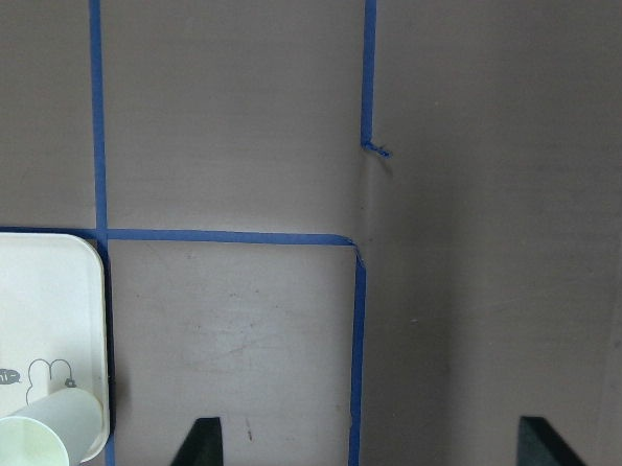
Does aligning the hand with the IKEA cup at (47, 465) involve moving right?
no
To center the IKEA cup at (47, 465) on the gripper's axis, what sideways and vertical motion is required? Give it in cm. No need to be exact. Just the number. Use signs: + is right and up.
-27, -16
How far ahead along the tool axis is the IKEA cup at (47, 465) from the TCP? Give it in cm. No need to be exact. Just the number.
25
